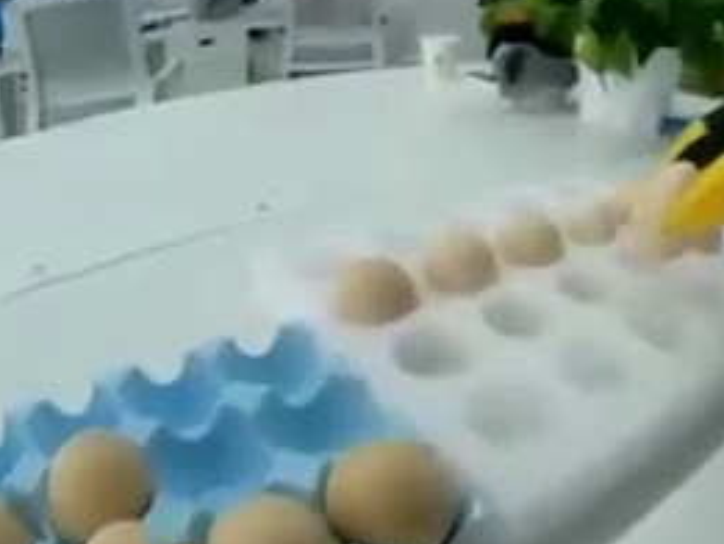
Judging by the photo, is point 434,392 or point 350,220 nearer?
point 434,392

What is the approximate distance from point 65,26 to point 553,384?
1.973 metres

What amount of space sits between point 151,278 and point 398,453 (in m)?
0.281

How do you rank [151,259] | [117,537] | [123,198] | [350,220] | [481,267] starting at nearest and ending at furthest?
1. [117,537]
2. [481,267]
3. [151,259]
4. [350,220]
5. [123,198]

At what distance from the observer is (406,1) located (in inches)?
119.86

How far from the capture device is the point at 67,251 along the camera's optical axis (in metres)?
0.456

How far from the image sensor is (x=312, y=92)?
96.0cm

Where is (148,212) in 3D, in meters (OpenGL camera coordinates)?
(-0.200, 0.053, -0.518)

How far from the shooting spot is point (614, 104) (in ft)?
2.384

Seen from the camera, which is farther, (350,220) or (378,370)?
(350,220)

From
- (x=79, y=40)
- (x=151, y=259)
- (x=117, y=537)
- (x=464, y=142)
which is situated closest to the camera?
(x=117, y=537)

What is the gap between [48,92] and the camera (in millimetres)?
1767

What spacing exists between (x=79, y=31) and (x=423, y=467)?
1.974m

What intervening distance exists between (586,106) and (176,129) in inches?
23.16

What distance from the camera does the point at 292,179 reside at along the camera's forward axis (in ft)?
1.884

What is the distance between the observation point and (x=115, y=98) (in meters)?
1.822

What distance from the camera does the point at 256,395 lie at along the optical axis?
9.15 inches

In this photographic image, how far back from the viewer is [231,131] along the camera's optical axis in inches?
29.55

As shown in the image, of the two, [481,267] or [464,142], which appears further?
[464,142]

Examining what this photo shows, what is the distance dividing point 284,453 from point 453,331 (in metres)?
0.108

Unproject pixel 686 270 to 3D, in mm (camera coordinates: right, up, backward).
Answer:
(198, 1, -322)

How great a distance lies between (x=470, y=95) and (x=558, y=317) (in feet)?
2.331

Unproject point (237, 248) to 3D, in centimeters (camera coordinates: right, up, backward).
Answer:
(-9.6, 1.8, -44.2)
